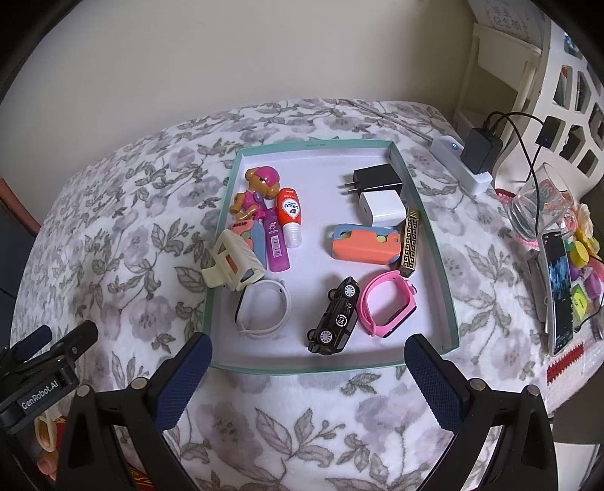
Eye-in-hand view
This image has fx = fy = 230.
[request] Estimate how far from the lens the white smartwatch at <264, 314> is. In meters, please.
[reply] 0.222 meters
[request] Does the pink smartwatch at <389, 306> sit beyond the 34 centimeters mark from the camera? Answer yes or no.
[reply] no
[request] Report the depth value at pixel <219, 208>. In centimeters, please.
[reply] 29.4 centimeters
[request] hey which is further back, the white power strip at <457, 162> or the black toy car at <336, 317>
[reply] the white power strip
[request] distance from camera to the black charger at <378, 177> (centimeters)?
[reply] 25.6 centimeters
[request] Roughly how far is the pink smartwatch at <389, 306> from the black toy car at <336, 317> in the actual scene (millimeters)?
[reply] 64 millimeters
